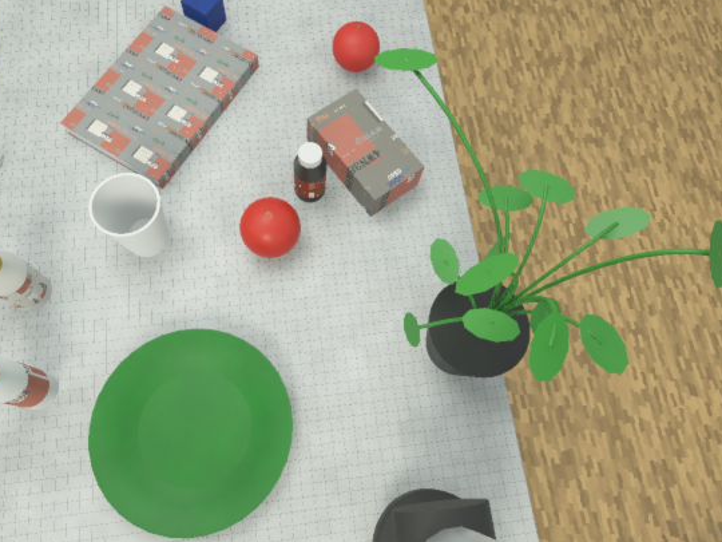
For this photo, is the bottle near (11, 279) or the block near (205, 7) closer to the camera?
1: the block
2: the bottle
2
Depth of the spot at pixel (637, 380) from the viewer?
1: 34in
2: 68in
2
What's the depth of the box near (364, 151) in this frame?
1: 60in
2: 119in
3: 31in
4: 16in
3
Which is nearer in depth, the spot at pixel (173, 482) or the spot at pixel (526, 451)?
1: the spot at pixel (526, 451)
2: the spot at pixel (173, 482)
2
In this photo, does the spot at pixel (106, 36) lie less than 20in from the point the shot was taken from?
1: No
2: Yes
1
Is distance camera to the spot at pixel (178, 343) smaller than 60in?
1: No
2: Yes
2
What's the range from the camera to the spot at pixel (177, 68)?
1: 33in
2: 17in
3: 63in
1
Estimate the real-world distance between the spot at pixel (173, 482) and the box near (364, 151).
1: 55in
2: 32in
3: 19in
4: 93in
3
